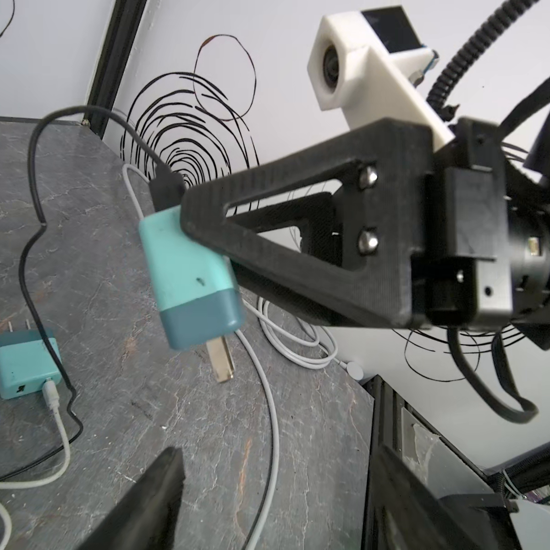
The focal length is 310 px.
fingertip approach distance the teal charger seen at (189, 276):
3 centimetres
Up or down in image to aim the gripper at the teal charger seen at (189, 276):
up
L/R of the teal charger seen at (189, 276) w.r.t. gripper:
left
